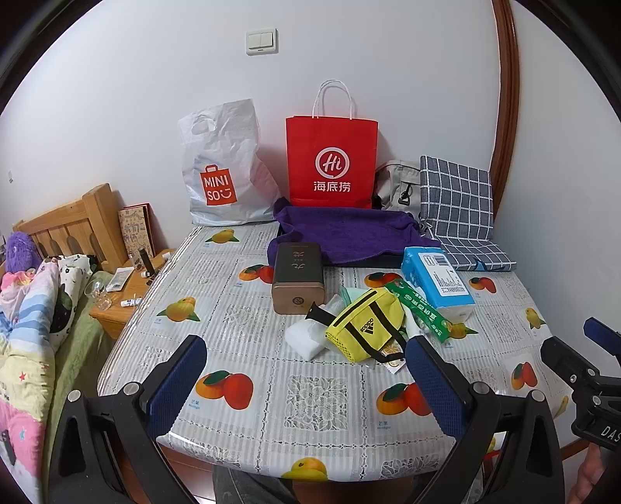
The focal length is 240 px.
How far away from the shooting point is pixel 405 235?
0.56 m

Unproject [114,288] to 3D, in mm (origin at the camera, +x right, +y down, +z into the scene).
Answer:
(-689, 69, 650)

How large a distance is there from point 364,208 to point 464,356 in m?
0.46

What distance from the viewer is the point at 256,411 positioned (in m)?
0.26

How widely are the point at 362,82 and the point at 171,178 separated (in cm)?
68.3

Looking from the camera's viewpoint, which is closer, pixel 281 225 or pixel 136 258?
pixel 281 225

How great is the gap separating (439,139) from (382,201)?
0.991ft

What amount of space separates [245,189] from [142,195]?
526 mm

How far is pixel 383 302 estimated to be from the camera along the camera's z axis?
31.6 cm

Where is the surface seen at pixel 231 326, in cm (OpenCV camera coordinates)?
(-12.1, 9.2, 36.5)

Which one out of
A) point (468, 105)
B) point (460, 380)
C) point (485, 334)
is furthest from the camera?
point (468, 105)

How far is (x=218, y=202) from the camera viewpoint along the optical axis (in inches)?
21.34

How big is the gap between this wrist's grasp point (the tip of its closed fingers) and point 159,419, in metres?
0.09

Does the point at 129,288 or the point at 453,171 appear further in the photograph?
the point at 129,288

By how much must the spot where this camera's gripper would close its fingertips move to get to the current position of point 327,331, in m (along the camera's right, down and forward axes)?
(0.027, 0.046, 0.170)

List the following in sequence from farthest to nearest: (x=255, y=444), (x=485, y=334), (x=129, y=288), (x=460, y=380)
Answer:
(x=129, y=288)
(x=485, y=334)
(x=255, y=444)
(x=460, y=380)

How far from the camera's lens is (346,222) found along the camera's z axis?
61.9cm

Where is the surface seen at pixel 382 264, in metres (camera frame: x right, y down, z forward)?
(0.157, -0.009, 0.475)

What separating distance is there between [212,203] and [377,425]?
0.57 meters

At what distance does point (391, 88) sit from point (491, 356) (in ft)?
2.31

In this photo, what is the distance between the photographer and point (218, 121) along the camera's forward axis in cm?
41.5

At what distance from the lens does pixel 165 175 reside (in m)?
0.68

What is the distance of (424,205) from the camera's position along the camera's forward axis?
53.2 centimetres

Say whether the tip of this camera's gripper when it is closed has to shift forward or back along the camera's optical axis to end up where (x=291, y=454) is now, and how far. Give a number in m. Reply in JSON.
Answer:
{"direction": "forward", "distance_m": 0.086}

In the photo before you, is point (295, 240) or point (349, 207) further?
point (349, 207)

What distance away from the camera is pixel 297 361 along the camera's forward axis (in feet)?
1.05

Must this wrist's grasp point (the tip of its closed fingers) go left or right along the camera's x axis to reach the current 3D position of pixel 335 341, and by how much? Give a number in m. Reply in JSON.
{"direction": "right", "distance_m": 0.037}
